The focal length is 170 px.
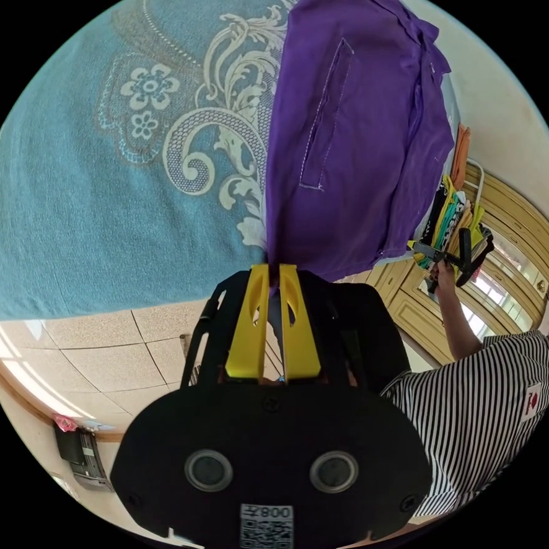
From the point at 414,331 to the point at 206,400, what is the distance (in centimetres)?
262.4

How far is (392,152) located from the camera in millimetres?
227

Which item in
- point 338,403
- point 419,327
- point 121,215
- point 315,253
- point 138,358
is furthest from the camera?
point 419,327

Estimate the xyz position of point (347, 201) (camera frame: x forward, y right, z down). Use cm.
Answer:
(23.1, 10.9, -10.7)

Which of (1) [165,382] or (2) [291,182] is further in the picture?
(1) [165,382]

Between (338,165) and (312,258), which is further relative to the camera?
(312,258)

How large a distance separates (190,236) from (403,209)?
1.612ft

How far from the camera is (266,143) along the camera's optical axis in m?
0.148

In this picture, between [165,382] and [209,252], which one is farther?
[165,382]

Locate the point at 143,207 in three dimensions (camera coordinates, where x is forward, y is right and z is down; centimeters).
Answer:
(11.8, -11.4, -5.8)

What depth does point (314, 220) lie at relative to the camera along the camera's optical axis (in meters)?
0.218

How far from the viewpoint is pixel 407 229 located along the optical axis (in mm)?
449

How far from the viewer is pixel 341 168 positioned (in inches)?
7.52

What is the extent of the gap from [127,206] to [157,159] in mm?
47

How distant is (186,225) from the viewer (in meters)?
0.151

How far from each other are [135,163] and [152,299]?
14.2 centimetres

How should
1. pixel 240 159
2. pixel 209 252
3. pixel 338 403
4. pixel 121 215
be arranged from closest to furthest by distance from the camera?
1. pixel 338 403
2. pixel 121 215
3. pixel 240 159
4. pixel 209 252

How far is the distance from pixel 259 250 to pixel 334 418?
0.193m

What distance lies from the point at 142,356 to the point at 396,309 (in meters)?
2.914

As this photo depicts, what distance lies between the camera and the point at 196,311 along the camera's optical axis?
108.3 centimetres

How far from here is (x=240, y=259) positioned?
8.12 inches

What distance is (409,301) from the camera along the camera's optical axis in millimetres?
1865

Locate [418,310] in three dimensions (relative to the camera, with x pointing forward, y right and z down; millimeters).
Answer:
(1740, 1840, 466)
